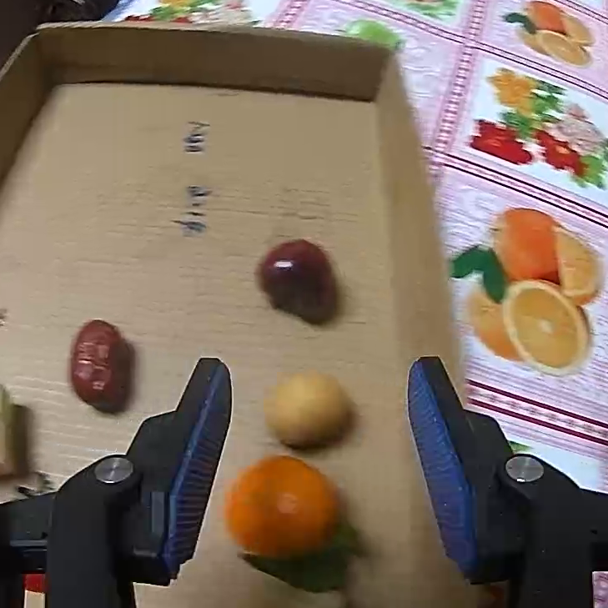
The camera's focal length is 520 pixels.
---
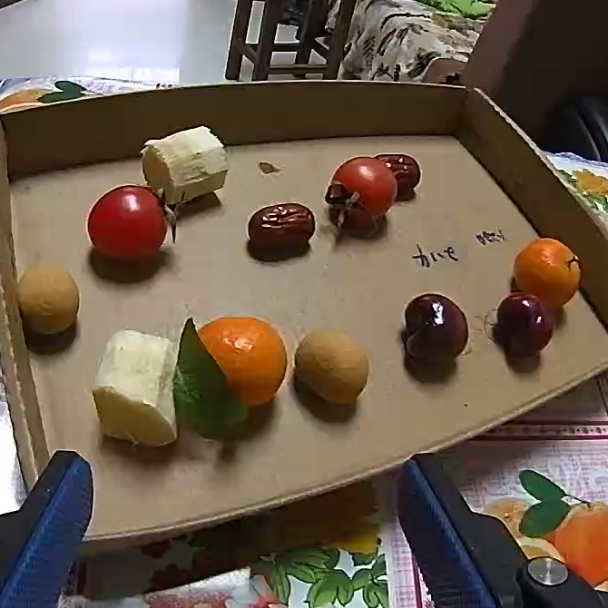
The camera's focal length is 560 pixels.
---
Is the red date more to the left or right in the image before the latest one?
left
